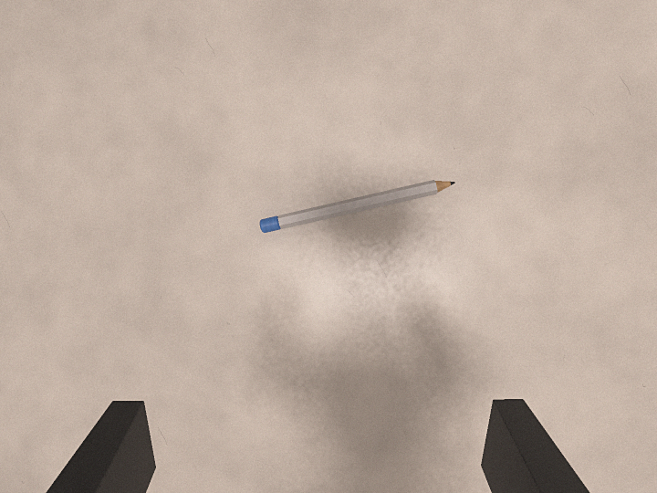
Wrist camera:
need distance the surface at <142, 198> to the pencil at <353, 205>
Answer:
~0.140 m.
From where this photo was taken, how far away is the surface at <142, 198>?
Answer:
~0.302 m.
distance from camera to the pencil at <353, 205>?
Answer:
~0.281 m.
How far away does the surface at <130, 272> sit from the point where this was shot?
Answer:
~0.303 m.
The surface at <563, 288> closer than 0.4 m to the lens? Write 1 for yes and 0 for no.
Answer:
1
Give me the range from the camera to the surface at <266, 335>.
Answer:
~0.295 m.
So how far is the surface at <563, 288> from the surface at <130, 272>?
Answer:
~0.276 m.
Tell me how far into the scene the surface at <118, 6> sits, measured from the camera.
Answer:
~0.303 m.
